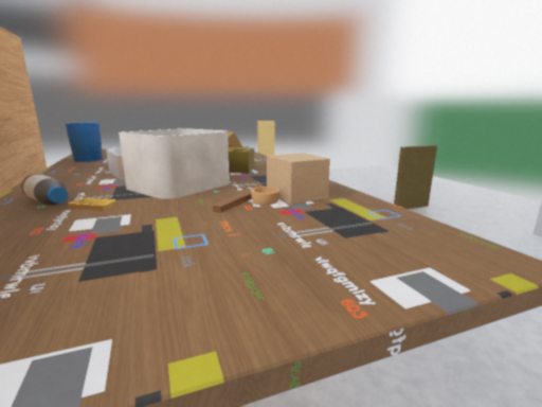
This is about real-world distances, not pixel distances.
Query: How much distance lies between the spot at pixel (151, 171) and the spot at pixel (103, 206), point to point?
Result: 12 cm.
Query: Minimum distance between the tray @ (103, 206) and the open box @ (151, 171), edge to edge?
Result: 8 cm.
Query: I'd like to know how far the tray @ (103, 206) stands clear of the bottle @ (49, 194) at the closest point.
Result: 1 cm.
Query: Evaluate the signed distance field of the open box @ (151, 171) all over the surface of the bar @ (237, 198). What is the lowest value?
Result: 10 cm.
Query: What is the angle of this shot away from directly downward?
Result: 73°.
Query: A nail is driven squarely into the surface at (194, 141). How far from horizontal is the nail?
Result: 0°.
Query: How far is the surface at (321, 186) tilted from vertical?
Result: 0°.
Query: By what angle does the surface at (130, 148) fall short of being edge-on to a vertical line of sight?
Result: 0°.
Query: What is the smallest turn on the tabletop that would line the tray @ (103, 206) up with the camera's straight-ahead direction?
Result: 78°.
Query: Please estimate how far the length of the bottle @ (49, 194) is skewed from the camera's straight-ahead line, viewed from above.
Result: 52°.
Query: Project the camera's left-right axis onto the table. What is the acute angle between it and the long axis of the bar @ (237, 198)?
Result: 62°.
